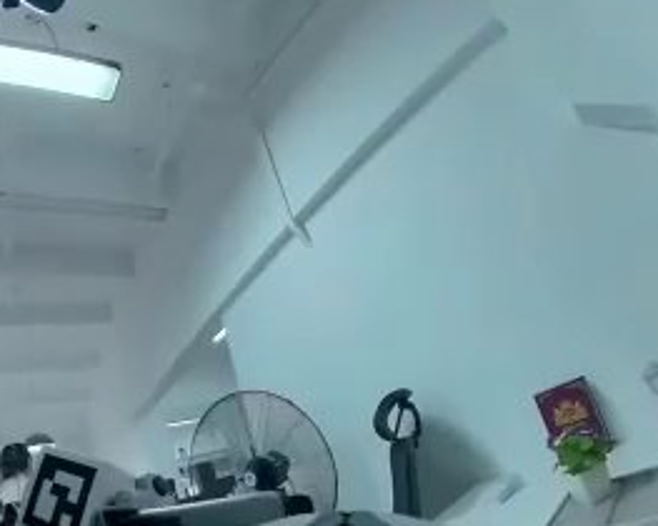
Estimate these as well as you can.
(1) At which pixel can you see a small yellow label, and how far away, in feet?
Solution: No small yellow label in view, so I can't say.
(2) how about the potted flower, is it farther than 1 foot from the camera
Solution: Yes.
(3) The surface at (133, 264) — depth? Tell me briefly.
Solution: From where the picture was taken, the surface at (133, 264) is about 12.6 feet away.
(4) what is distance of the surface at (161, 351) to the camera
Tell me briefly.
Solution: The surface at (161, 351) has a depth from the camera of 10.5 feet.
